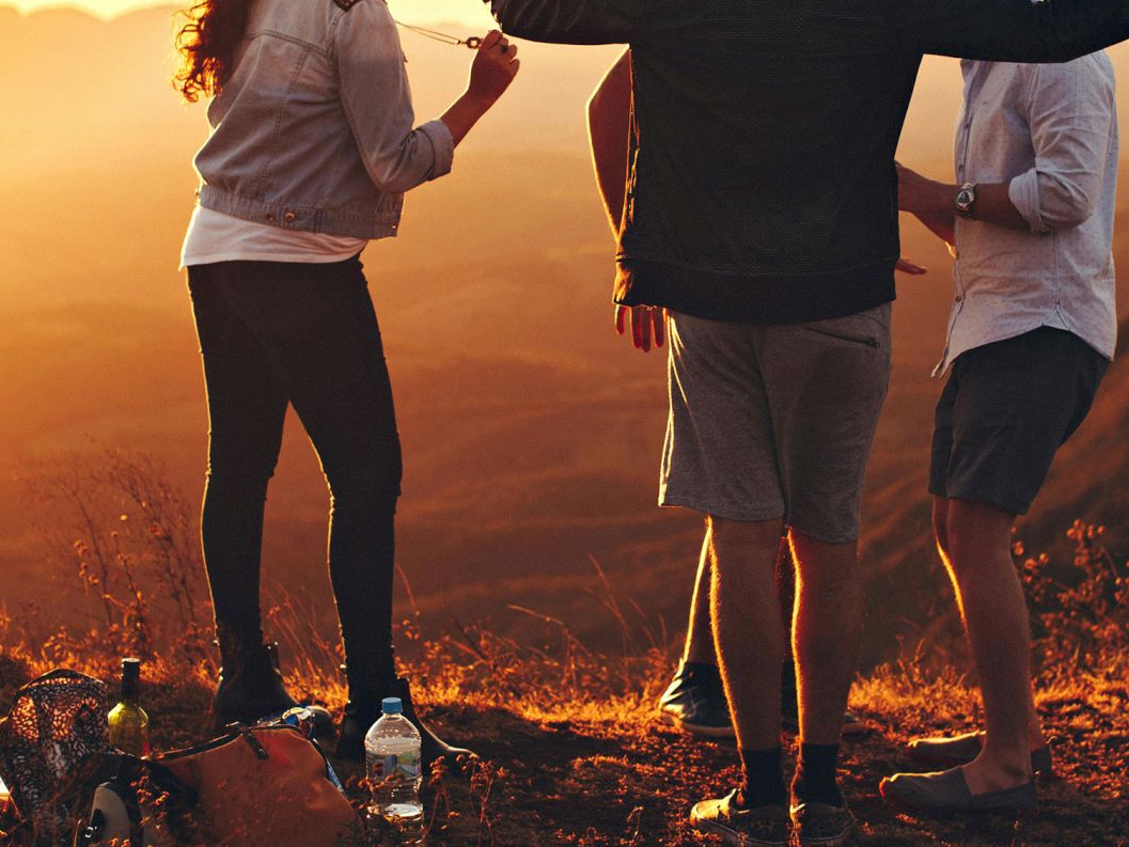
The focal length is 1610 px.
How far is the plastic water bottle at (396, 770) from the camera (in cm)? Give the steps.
Opposite edges: (391, 696), (394, 823)
True span ≈ 26.9 cm
Span in pixels = √((394 - 391)² + (823 - 696)²) = 127 px
Depth = focal length · true span / span in pixels = 1610 · 26.9 / 127 = 341.0 cm
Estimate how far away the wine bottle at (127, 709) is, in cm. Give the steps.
Opposite edges: (130, 657), (136, 757)
True span ≈ 19.9 cm
Span in pixels = √((136 - 130)² + (757 - 657)²) = 100 px
Depth = focal length · true span / span in pixels = 1610 · 19.9 / 100 = 320.4 cm
